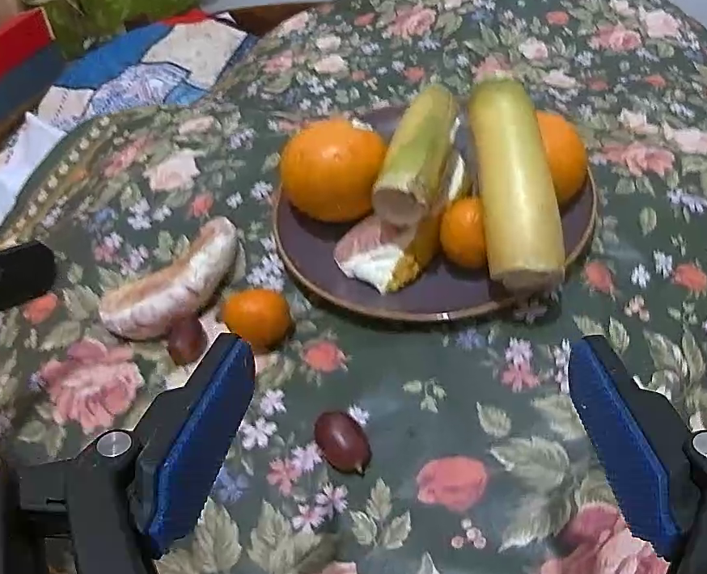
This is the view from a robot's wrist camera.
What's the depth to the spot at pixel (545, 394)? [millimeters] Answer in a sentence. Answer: The camera is 204 millimeters from the spot at pixel (545, 394).
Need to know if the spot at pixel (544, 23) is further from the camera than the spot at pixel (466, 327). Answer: yes
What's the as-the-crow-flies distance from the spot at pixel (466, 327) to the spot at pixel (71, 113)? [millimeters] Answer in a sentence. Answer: I'd say 932 millimeters.
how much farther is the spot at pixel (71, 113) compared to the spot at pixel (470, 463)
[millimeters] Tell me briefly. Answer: Roughly 647 millimeters.
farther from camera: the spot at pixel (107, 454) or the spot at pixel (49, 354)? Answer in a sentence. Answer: The spot at pixel (49, 354) is further away.
